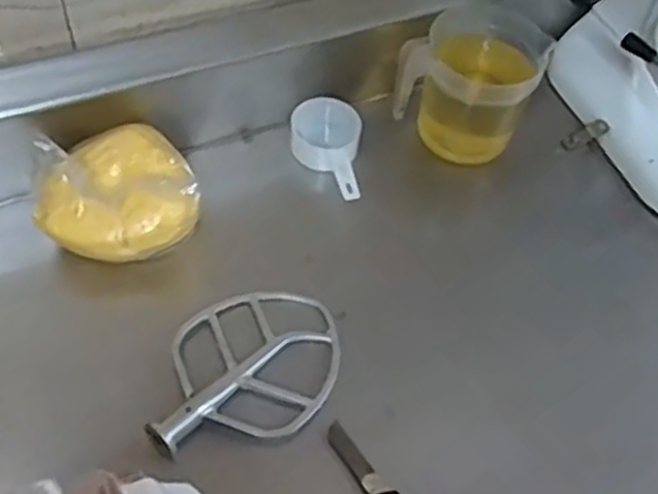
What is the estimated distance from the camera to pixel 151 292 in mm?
883

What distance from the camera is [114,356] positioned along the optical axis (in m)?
0.850

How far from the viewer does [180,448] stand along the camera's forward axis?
711 millimetres

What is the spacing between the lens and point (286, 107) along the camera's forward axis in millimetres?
1020

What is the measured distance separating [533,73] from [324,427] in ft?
1.608

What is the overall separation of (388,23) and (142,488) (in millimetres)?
603

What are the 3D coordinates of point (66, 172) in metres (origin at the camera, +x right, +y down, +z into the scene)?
(-0.258, -0.074, 0.760)

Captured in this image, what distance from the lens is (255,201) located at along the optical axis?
3.115ft

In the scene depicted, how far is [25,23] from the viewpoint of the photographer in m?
0.773

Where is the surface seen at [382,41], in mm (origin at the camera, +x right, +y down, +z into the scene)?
(67, -255, 944)

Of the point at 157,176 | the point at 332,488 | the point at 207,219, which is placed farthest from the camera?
the point at 207,219

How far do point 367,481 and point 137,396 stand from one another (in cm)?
28.3

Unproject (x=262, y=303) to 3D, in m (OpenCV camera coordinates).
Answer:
(-0.070, 0.060, 0.823)

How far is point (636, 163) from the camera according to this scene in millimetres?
952

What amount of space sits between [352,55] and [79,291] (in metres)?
0.437

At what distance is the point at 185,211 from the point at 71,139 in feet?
0.687

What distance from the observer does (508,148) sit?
3.237 ft

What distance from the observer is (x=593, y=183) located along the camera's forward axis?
0.975 metres

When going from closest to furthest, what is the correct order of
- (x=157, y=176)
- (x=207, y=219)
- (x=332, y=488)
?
1. (x=332, y=488)
2. (x=157, y=176)
3. (x=207, y=219)

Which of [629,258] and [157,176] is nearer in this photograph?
[157,176]

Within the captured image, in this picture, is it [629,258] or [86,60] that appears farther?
[629,258]

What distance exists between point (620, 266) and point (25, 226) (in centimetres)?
72.4
